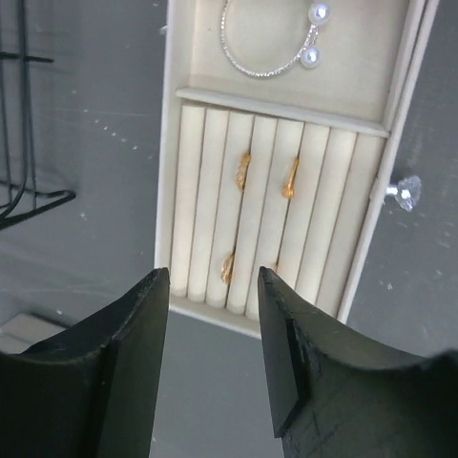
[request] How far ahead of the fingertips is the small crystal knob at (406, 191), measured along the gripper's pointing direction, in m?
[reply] 0.076 m or so.
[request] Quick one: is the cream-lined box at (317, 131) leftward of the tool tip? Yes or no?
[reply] No.
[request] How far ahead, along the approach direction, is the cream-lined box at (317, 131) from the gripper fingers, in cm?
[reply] Something like 9.7 cm.
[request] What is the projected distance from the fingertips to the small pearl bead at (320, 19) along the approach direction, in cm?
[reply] 13.2 cm in the pointing direction.
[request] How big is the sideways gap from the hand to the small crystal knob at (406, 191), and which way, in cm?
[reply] 11.4 cm to the right to line up with the small crystal knob at (406, 191).
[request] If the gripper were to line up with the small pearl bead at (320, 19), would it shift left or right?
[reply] Going by the photo, right.
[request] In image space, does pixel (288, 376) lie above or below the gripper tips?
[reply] In the image, pixel (288, 376) is below the gripper tips.
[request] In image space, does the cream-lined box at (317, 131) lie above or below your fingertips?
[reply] The cream-lined box at (317, 131) appears above the fingertips in the image.
